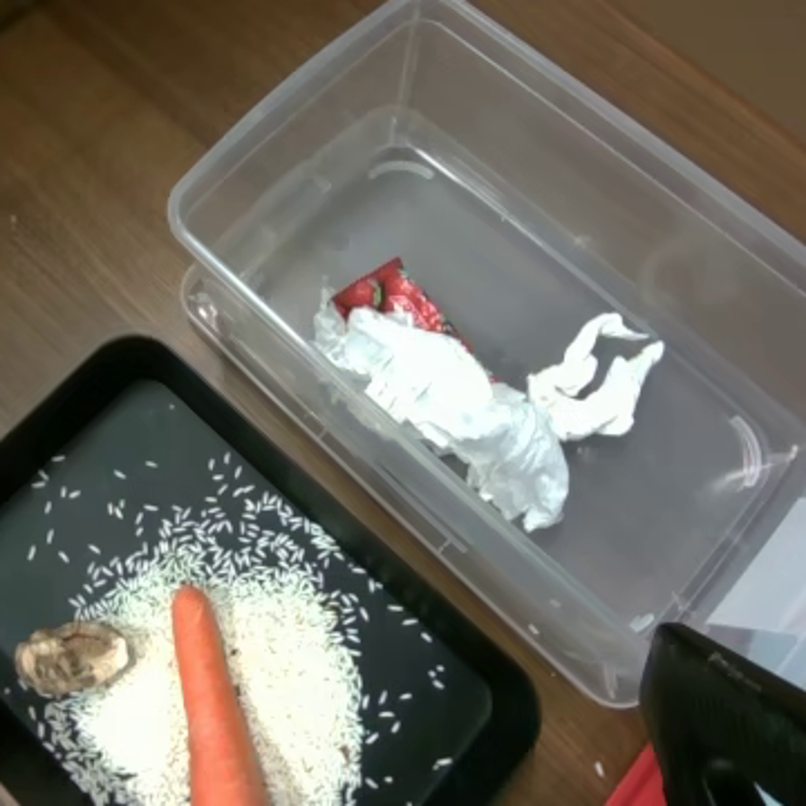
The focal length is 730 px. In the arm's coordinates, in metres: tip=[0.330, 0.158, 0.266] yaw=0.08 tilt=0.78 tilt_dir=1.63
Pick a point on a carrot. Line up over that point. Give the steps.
Carrot: pixel (213, 701)
Where the gripper would land: (281, 649)
Gap right in the picture ≈ -0.031 m
Gap up in the picture ≈ -0.023 m
Picture right, in the arm's axes = (cos(yaw), sin(yaw)) = (cos(0.08), sin(0.08)) = (0.997, 0.080)
Picture up, in the arm's axes = (-sin(yaw), cos(yaw)) = (-0.080, 0.997)
Move = gap right × picture right + gap up × picture up = -0.031 × (0.997, 0.080) + (-0.023) × (-0.080, 0.997) = (-0.029, -0.025) m
New position = tip + move = (0.330, 0.158) + (-0.029, -0.025) = (0.301, 0.133) m
Distance to move = √((-0.029)² + (-0.025)²) = 0.038 m
Lined up before moving (within 0.02 m)? 0.038 ≥ 0.02, so no
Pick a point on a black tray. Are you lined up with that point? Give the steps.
Black tray: pixel (133, 413)
Where the gripper would land: (281, 649)
Gap right in the picture ≈ -0.082 m
Gap up in the picture ≈ 0.120 m
Picture right, in the arm's axes = (cos(yaw), sin(yaw)) = (cos(0.08), sin(0.08)) = (0.997, 0.080)
Picture up, in the arm's axes = (-sin(yaw), cos(yaw)) = (-0.080, 0.997)
Move = gap right × picture right + gap up × picture up = -0.082 × (0.997, 0.080) + 0.120 × (-0.080, 0.997) = (-0.091, 0.113) m
New position = tip + move = (0.330, 0.158) + (-0.091, 0.113) = (0.239, 0.271) m
Distance to move = √((-0.091)² + 0.113²) = 0.145 m
Lined up (within 0.02 m)? 0.145 ≥ 0.02, so no
